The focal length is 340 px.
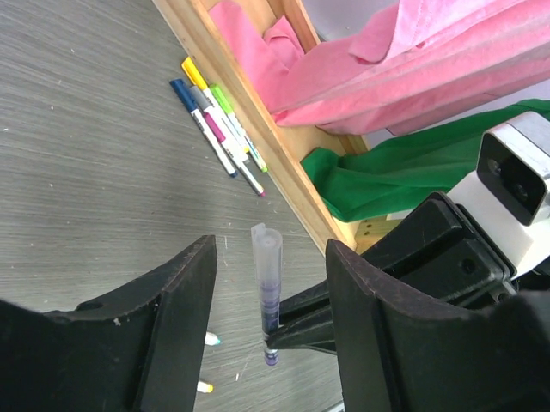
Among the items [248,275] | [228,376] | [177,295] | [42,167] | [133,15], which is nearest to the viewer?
[177,295]

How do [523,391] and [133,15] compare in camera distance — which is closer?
[523,391]

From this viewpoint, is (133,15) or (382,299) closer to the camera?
(382,299)

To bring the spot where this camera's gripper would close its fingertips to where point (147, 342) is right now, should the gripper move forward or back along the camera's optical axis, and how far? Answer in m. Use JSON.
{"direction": "back", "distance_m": 0.079}

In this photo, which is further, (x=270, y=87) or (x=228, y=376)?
(x=270, y=87)

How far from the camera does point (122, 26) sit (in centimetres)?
35.9

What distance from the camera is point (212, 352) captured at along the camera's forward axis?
401 millimetres

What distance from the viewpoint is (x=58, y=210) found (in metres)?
0.294

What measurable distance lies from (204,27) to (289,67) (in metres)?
0.182

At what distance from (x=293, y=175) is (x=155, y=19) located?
262mm

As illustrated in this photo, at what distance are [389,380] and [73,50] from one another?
37.9 centimetres

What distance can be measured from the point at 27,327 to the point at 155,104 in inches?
14.94

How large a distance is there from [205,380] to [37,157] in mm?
293

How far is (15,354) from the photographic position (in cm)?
3.9

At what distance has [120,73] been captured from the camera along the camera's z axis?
35.2 cm

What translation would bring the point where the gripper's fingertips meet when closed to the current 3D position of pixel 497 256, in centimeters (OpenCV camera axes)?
(11.5, 0.8, 1.9)

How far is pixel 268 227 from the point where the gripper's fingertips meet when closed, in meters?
0.354

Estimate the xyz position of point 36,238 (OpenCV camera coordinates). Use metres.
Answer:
(-0.201, 0.026, 0.279)

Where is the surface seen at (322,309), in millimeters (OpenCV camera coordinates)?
(26, 57, 186)

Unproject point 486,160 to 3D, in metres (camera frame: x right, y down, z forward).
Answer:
(0.111, -0.024, 0.174)

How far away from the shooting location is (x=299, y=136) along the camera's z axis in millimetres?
579

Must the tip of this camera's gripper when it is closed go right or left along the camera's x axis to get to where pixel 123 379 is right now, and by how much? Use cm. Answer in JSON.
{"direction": "left", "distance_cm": 2.7}

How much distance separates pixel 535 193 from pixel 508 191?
0.018 meters

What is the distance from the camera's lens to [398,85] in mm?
436

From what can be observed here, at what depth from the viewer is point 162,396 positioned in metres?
0.082

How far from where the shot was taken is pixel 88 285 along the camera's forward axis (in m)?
0.306

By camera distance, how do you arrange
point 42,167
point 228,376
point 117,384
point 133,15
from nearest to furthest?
point 117,384 < point 42,167 < point 133,15 < point 228,376
